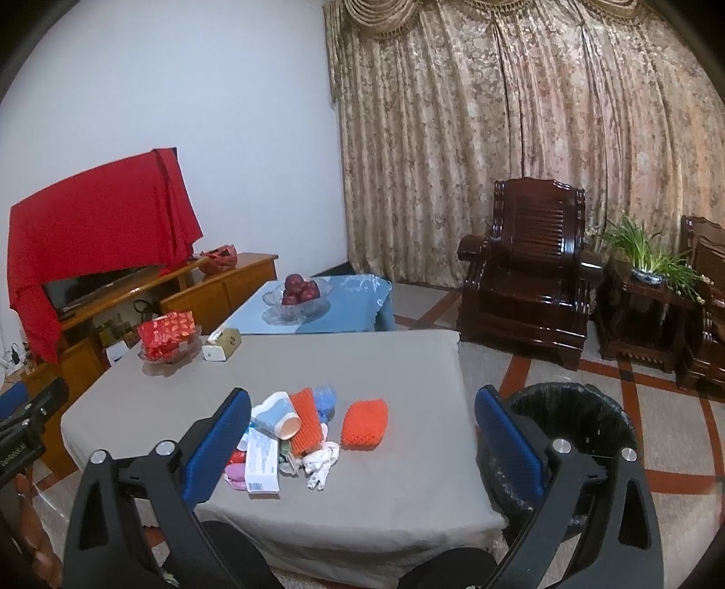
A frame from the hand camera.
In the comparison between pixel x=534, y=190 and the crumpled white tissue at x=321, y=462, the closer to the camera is the crumpled white tissue at x=321, y=462.
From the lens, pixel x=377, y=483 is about 391mm away.
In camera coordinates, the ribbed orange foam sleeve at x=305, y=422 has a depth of 456mm.
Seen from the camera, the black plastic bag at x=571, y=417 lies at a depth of 449mm.
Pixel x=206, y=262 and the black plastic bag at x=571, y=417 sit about 1766mm from each other.
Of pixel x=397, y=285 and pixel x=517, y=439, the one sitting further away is pixel x=397, y=285.
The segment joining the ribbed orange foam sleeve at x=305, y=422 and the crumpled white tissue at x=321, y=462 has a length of 80mm.
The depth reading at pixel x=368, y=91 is 2123mm.
